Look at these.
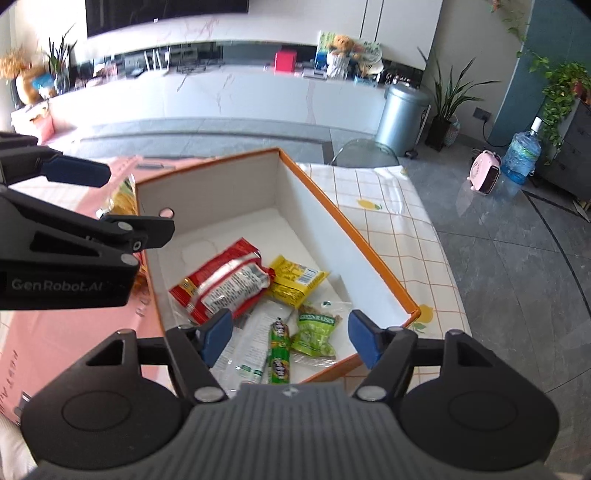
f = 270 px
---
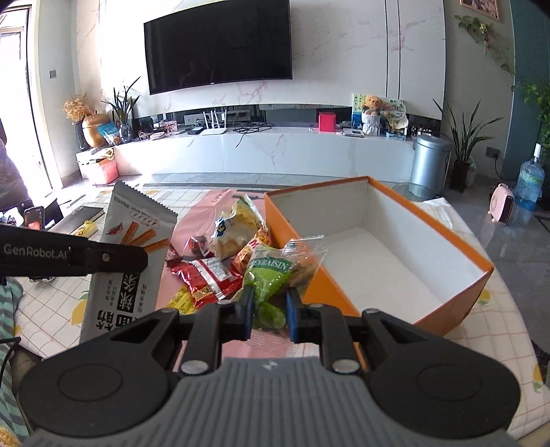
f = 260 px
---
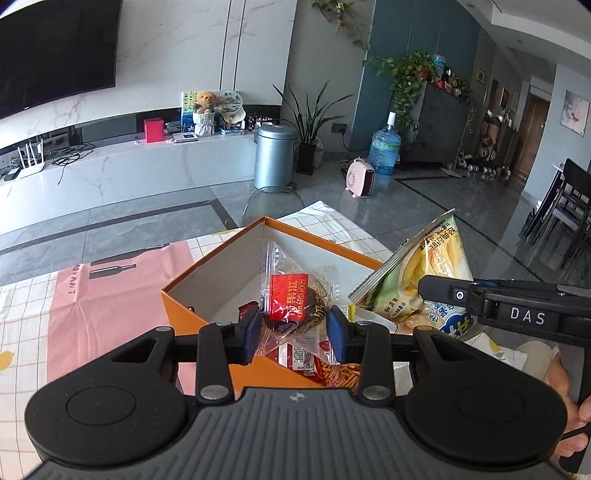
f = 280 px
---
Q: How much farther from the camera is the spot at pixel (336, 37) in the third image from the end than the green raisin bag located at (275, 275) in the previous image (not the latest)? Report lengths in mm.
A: 1219 millimeters.
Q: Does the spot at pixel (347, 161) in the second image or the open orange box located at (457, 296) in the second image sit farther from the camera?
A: The spot at pixel (347, 161) in the second image.
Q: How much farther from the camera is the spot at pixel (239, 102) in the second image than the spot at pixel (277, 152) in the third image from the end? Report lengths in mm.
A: 1502 millimeters.
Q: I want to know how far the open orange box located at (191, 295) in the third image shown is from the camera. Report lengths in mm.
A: 325 millimeters.
